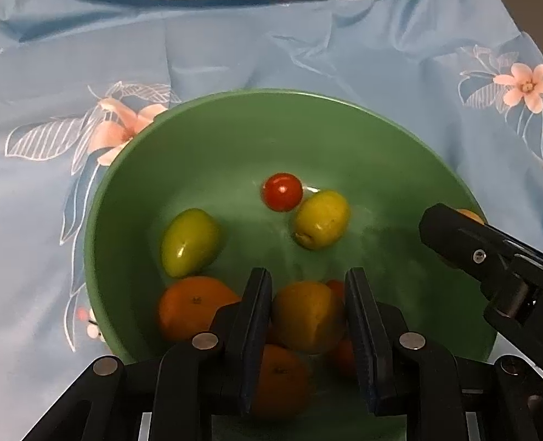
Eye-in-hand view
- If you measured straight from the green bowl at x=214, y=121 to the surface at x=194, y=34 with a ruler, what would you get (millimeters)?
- 258 mm
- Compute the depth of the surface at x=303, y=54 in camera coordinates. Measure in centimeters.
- 38.3 cm
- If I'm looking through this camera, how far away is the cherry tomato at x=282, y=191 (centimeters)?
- 23.5 cm
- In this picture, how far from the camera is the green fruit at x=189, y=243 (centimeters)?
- 19.0 cm
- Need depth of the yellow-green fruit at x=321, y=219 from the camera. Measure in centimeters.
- 21.1 cm
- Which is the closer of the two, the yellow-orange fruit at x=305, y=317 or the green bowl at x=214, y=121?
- the yellow-orange fruit
